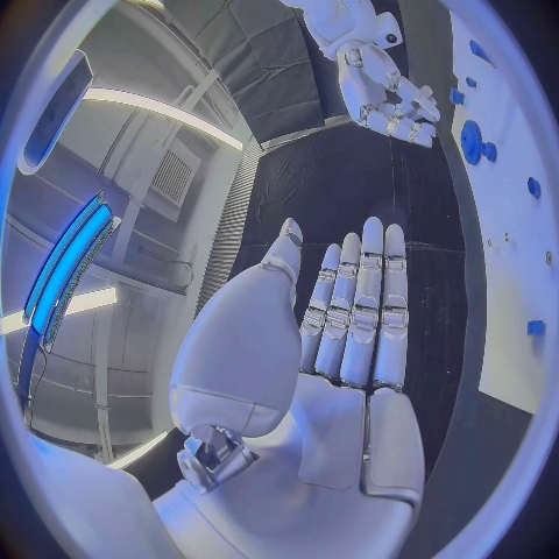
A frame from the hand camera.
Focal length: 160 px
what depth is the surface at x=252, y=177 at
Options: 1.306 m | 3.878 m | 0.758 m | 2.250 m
1.306 m
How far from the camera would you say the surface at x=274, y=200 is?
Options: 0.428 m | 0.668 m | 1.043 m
1.043 m
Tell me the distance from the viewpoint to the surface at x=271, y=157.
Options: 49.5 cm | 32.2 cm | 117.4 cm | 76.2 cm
117.4 cm
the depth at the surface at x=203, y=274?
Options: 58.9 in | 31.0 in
58.9 in
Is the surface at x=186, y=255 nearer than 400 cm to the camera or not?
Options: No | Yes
Yes
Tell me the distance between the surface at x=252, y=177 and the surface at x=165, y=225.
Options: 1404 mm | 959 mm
1404 mm
